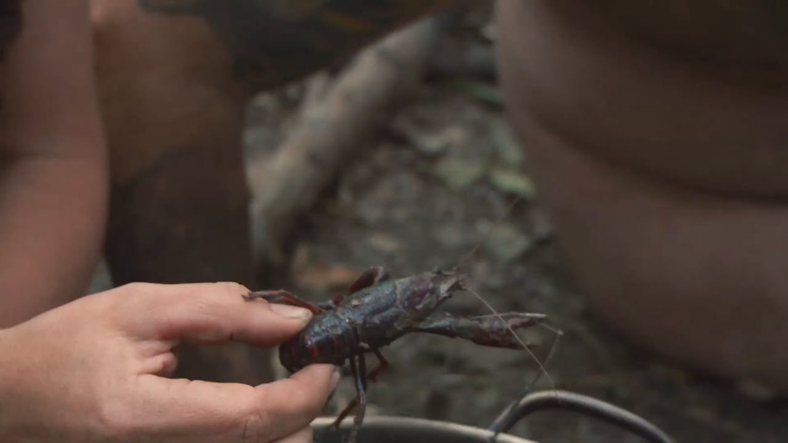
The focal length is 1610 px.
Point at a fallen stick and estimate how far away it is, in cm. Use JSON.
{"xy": [332, 132], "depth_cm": 162.3}
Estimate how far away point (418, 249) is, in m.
1.499
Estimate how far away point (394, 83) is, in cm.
174.0
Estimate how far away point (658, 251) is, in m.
1.165
